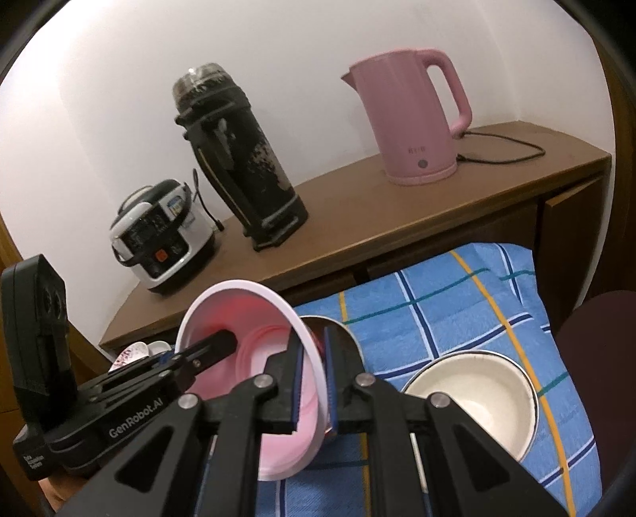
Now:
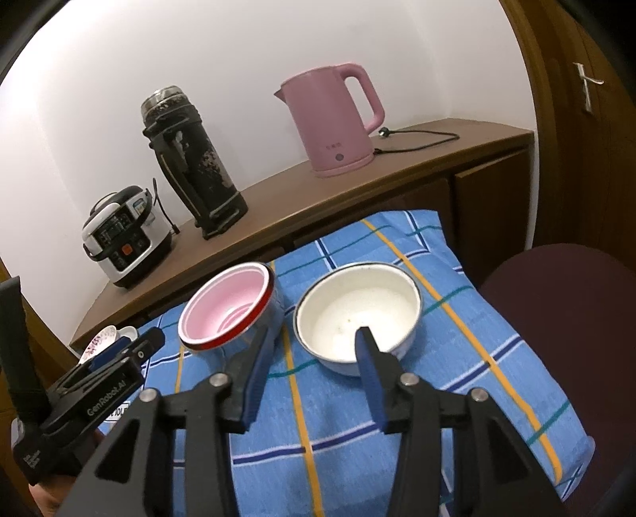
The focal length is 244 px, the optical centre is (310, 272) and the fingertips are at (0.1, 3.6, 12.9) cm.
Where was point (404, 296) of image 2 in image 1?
[510, 392]
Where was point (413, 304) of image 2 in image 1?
[521, 407]
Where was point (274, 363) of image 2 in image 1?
[347, 447]
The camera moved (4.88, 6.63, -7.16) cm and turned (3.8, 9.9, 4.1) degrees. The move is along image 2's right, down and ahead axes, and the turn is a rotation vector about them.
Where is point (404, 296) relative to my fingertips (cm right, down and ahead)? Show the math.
Match in image 1: (510, 392)
Lens distortion: too large to triangulate
Depth ≈ 19.8 cm
Right of the camera ≈ 8.1 cm
Down from the camera ≈ 2.0 cm
From the fingertips = (right, down, depth) - fingertips = (8.1, 2.0, 19.8) - (0.1, 3.6, 12.9) = (8.0, -1.6, 6.9) cm
Would the fingertips close on that exact spot? no
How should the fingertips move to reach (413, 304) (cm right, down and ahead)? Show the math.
Match in image 1: (521, 407)
Lens distortion: too large to triangulate
Depth ≈ 18.1 cm
Right of the camera ≈ 8.2 cm
Down from the camera ≈ 2.6 cm
From the fingertips = (right, down, depth) - fingertips = (8.2, 2.6, 18.1) - (0.1, 3.6, 12.9) = (8.1, -1.0, 5.2) cm
Would the fingertips close on that exact spot? no
